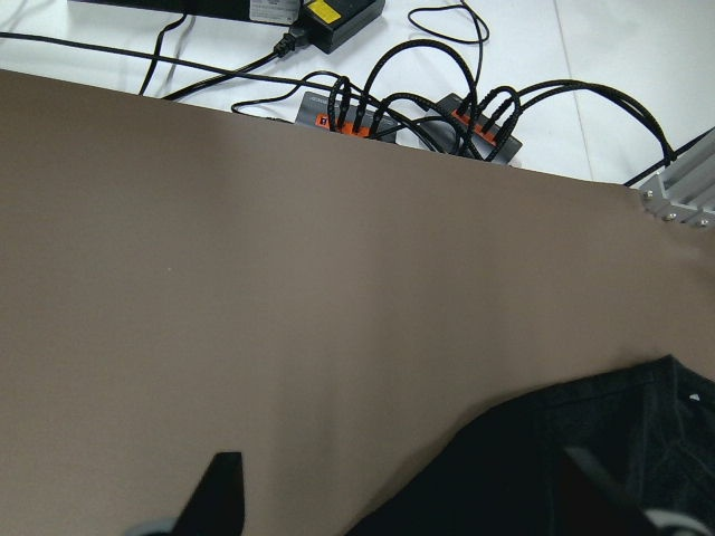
As far as I can tell, the point at 221,476 is 0.12 m from the camera.
The estimated depth of the point at 378,170 from the camera is 0.38 m.
The depth of the point at 523,402 is 0.33 m.
The distance between the camera and the point at 388,374 comes out to 0.32 m.
The distance between the camera and the point at 572,265 comes out to 0.38 m.
The estimated depth of the point at 120,192 from the camera is 0.33 m.
The camera depth at the point at 699,444 is 0.34 m.
